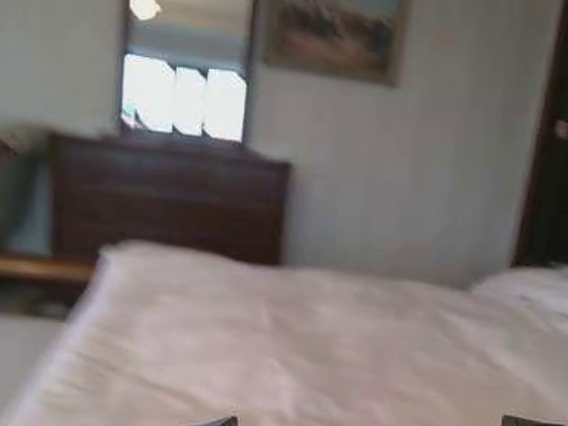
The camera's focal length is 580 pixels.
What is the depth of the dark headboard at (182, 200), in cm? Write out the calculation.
True size ≈ 111.0 cm
Edge pixels: (53, 196), (284, 204)
Size in the image = √((284 - 53)² + (204 - 196)²) = 231 px
Depth = focal length × true size / size in the image = 580 × 111.0 / 231 = 278.7 cm
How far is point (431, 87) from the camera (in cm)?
348.7
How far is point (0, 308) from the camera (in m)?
2.65
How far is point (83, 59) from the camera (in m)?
3.07
